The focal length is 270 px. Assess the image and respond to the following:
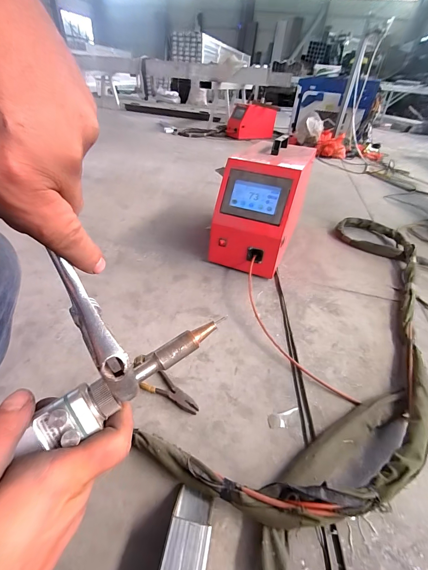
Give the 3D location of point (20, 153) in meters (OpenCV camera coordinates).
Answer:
(-0.081, -0.056, 0.111)

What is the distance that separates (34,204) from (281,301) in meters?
0.829

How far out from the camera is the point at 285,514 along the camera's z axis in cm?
41.0

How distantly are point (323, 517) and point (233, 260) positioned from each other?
707mm

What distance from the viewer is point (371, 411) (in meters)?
0.573

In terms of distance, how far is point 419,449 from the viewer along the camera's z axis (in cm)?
48.5

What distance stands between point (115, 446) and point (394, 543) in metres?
0.539

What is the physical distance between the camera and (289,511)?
0.411 meters

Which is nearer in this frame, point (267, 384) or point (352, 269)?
point (267, 384)

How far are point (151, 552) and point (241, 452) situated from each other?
0.204m

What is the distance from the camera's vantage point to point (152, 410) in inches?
22.09

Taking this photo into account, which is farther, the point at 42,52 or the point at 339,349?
the point at 339,349

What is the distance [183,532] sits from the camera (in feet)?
1.233

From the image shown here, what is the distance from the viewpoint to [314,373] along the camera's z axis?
26.43 inches

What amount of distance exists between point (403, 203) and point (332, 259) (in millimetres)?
1105

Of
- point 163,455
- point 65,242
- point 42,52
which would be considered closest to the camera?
point 42,52

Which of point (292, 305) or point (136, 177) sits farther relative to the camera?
point (136, 177)

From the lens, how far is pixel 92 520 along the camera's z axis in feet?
1.381

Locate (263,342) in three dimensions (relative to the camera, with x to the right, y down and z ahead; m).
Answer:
(0.134, 0.157, 0.728)

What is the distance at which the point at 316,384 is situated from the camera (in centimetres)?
64.4

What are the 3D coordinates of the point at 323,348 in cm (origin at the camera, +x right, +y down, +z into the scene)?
(30.3, 17.5, 73.5)

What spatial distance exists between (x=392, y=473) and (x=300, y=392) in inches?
8.31

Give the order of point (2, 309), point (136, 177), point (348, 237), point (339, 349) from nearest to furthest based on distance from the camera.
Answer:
1. point (2, 309)
2. point (339, 349)
3. point (348, 237)
4. point (136, 177)
